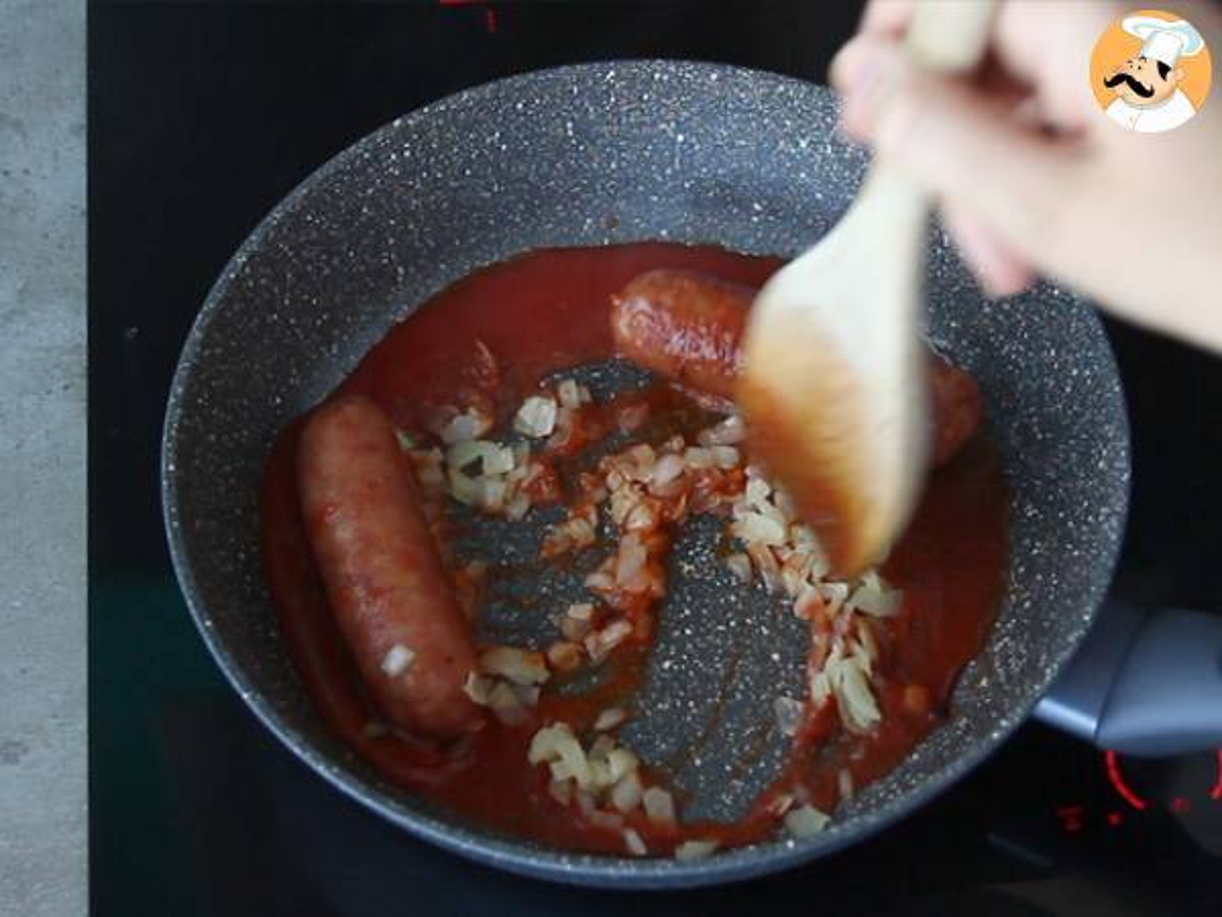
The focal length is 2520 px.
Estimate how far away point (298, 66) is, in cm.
80.3
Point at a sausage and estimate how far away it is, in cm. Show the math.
Pixel: (713, 347)
Edge pixels: (612, 306), (978, 416)
Size in the image = sqrt((978 - 612)**2 + (416 - 306)**2) = 382 px
Actual size ~ 11.2 cm
Distance from the camera = focal length * actual size / size in the image = 2520 * 11.2 / 382 = 73.9 cm
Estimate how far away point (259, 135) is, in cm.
78.9
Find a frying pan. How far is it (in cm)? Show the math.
Pixel: (628, 192)
Edge pixels: (220, 282), (1108, 575)
Size in the image = sqrt((1108 - 220)**2 + (575 - 282)**2) = 935 px
Actual size ~ 27.7 cm
Distance from the camera = focal length * actual size / size in the image = 2520 * 27.7 / 935 = 74.7 cm
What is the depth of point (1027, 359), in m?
0.746
